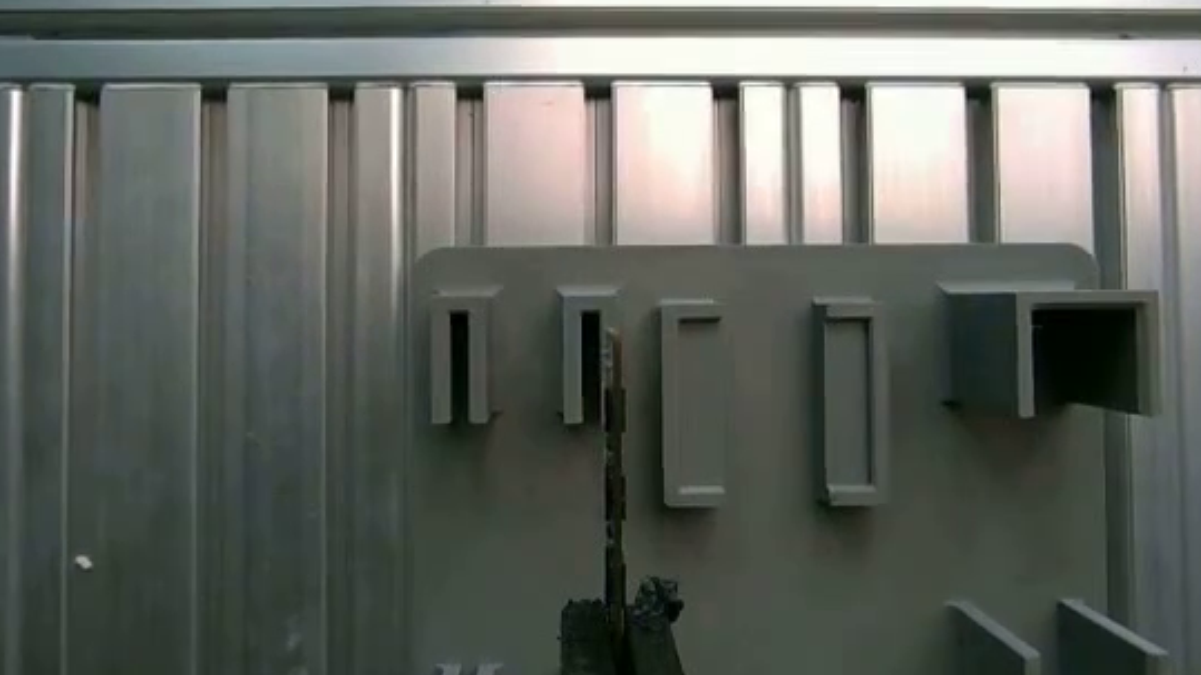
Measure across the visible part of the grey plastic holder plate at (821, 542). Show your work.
True size ≈ 20.8 cm
Edges: (410, 487), (1101, 482)
Size in the image = √((1101 − 410)² + (487 − 482)²) = 691 px
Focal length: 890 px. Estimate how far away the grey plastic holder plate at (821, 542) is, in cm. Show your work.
Depth = focal length × true size / size in the image = 890 × 20.8 / 691 = 26.8 cm
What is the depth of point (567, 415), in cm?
24.9
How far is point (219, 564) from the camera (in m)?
0.266
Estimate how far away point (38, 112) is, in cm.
27.1
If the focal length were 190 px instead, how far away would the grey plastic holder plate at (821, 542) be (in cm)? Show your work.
Depth = focal length × true size / size in the image = 190 × 20.8 / 691 = 5.7 cm
